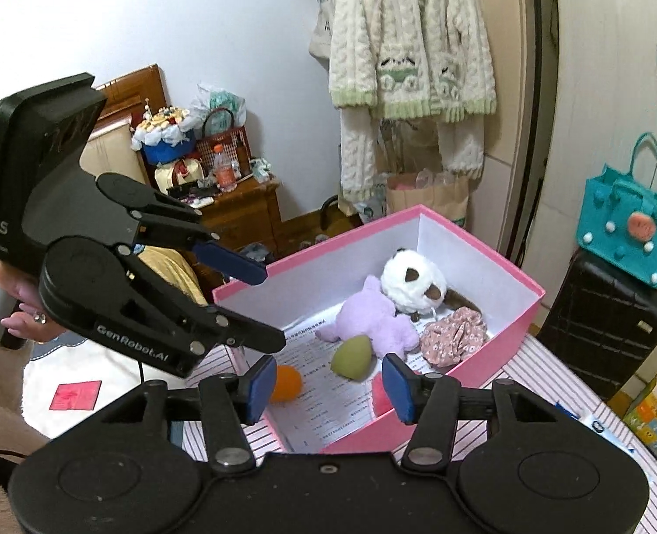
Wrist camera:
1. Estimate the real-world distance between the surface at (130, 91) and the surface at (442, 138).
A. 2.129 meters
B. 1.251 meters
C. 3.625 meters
B. 1.251 meters
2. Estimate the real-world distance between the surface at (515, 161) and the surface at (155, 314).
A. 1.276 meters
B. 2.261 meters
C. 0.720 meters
A. 1.276 meters
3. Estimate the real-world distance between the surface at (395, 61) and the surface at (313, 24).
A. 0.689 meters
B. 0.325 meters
A. 0.689 meters
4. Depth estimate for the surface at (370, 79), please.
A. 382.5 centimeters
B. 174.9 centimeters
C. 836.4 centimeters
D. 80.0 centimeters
D. 80.0 centimeters
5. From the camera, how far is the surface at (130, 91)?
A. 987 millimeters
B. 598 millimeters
A. 987 millimeters
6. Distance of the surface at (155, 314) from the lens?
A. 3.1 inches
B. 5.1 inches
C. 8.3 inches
B. 5.1 inches
